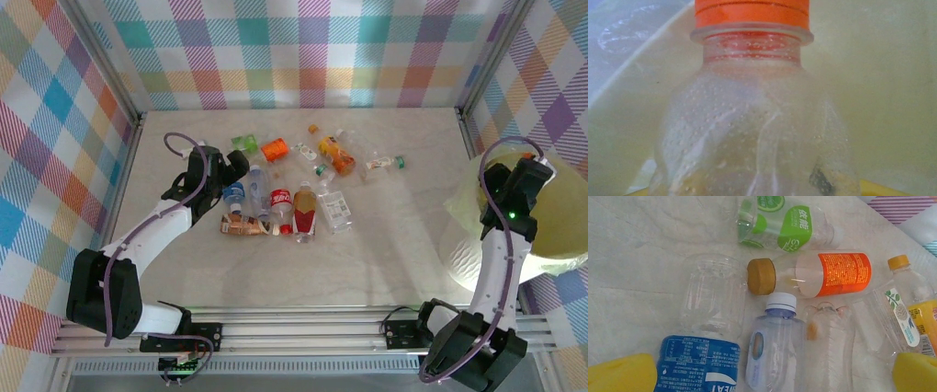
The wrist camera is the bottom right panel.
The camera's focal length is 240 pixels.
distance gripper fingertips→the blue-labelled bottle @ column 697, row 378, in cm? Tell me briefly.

Measured at the fingertips, my distance to the blue-labelled bottle @ column 697, row 378 is 9.5 centimetres.

